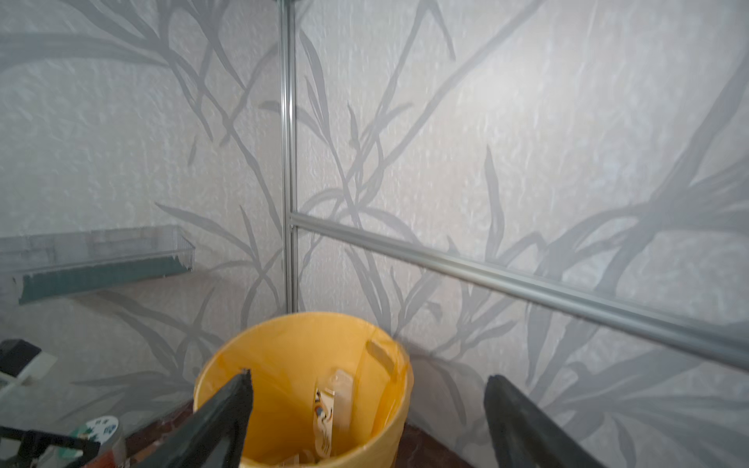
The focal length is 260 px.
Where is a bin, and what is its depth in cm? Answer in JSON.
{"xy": [290, 348], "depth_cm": 46.6}
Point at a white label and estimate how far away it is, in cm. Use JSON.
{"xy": [323, 400], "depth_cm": 43.8}
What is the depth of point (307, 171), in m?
0.78
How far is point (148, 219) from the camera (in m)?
0.59
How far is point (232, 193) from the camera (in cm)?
71.4
